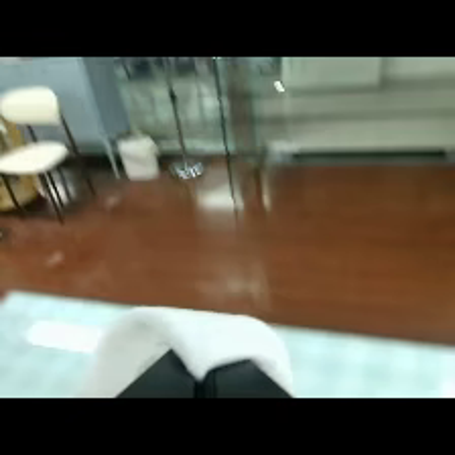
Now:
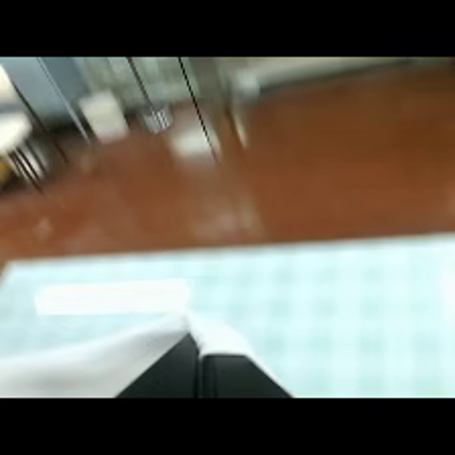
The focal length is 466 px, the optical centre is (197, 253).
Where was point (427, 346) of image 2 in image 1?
out of view
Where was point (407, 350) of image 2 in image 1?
out of view
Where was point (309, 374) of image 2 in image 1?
out of view
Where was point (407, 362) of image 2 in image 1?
out of view
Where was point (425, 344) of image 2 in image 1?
out of view
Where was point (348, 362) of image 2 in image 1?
out of view
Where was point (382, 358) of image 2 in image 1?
out of view
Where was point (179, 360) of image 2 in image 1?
on the gripper
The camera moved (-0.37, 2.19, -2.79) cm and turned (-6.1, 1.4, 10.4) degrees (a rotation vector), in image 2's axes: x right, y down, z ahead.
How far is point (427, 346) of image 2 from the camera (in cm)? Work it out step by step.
Same point in image 1: out of view, so can't triangulate
Estimated depth ≈ 67.9 cm
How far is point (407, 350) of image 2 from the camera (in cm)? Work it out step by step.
Same point in image 1: out of view, so can't triangulate
Estimated depth ≈ 68.5 cm
